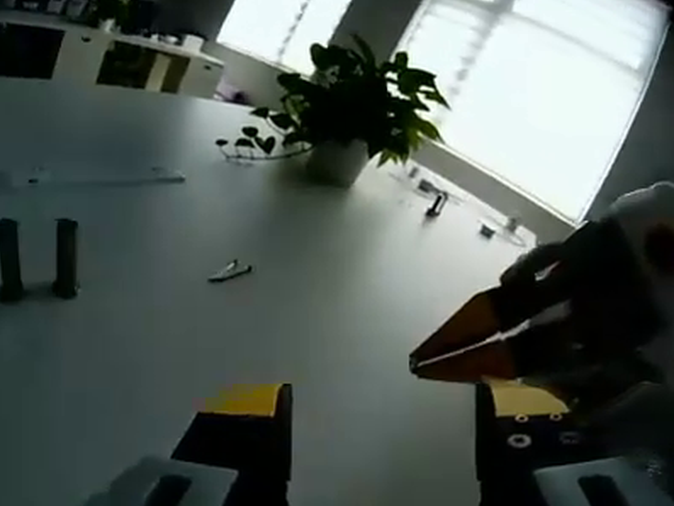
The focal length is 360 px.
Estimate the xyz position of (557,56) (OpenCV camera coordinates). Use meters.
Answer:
(1.425, -1.283, 1.772)

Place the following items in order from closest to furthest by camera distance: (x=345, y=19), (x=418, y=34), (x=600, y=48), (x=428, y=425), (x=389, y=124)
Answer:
(x=428, y=425)
(x=389, y=124)
(x=600, y=48)
(x=418, y=34)
(x=345, y=19)

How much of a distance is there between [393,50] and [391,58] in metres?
0.069

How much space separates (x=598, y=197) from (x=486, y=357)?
227.8cm

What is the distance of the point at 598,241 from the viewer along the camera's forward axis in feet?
0.525

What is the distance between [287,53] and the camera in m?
3.024

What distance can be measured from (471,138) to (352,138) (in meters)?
1.776

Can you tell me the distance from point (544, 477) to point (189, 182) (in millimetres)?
573

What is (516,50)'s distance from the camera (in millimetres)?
1916

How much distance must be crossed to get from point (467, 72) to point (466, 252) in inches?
74.23

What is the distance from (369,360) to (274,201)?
1.171ft

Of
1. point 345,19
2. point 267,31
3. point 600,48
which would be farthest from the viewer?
point 267,31

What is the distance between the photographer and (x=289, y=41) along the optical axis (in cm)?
300.1

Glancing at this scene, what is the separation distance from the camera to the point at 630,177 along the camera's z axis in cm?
163.5

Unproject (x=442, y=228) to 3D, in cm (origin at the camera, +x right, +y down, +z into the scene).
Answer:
(28.4, -6.5, 94.1)

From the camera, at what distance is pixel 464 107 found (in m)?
2.196

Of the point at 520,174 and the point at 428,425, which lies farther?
the point at 520,174

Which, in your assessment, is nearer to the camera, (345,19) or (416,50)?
(416,50)

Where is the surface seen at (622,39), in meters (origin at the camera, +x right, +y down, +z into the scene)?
(1.835, -1.383, 1.476)

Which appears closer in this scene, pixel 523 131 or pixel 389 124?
pixel 389 124

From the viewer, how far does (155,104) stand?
2.676 feet

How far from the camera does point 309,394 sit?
0.290 m

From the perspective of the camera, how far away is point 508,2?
1862mm
